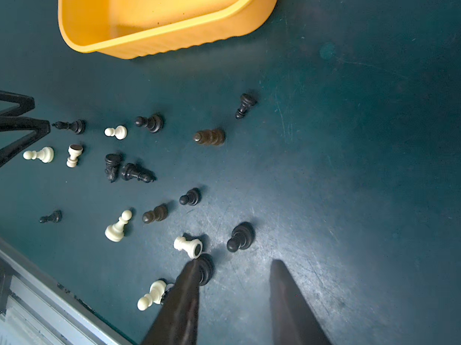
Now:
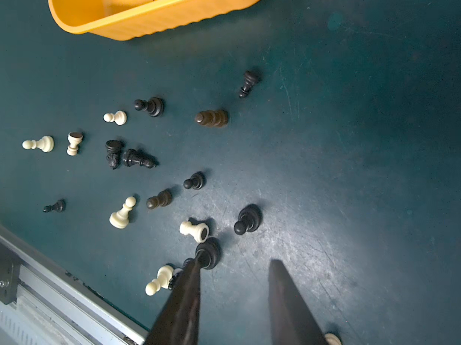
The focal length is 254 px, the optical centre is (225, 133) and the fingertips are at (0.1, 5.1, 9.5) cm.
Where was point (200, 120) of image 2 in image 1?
[198, 139]
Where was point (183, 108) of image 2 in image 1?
[182, 126]
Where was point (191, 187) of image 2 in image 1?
[187, 203]
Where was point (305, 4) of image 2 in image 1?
[300, 34]
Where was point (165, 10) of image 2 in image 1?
[169, 35]
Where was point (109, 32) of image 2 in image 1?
[115, 51]
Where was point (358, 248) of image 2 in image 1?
[346, 269]
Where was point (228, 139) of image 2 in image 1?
[224, 157]
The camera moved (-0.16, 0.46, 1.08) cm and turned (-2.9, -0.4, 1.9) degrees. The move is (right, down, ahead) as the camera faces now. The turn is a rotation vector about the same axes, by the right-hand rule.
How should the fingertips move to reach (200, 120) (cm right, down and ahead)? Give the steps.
Same point in image 1: (198, 139)
Lens distortion: small
Corrected for the turn = (198, 139) rotated by (2.9, 0.4, -1.9) degrees = (200, 127)
Shift in y = 127 - 120 = 7 px, too small to triangulate
Estimated depth ≈ 22.5 cm
Right of the camera = (x - centre x) × depth / focal length = (200 - 225) × 22.5 / 254 = -2.2 cm
Down from the camera = (y - centre y) × depth / focal length = (120 - 133) × 22.5 / 254 = -1.2 cm
From the fingertips = (right, down, depth) - fingertips = (-2.2, -1.2, 22.5) - (0.1, 5.1, 9.5) = (-2.3, -6.3, 13.0) cm
Would the fingertips close on that exact spot? no
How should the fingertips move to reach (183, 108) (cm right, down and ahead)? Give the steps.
Same point in image 1: (182, 126)
Lens distortion: small
Corrected for the turn = (182, 126) rotated by (2.9, 0.4, -1.9) degrees = (183, 115)
Shift in y = 115 - 108 = 7 px, too small to triangulate
Estimated depth ≈ 27.9 cm
Right of the camera = (x - centre x) × depth / focal length = (183 - 225) × 27.9 / 254 = -4.6 cm
Down from the camera = (y - centre y) × depth / focal length = (108 - 133) × 27.9 / 254 = -2.7 cm
From the fingertips = (right, down, depth) - fingertips = (-4.6, -2.7, 27.9) - (0.1, 5.1, 9.5) = (-4.7, -7.8, 18.4) cm
Would the fingertips close on that exact spot? no
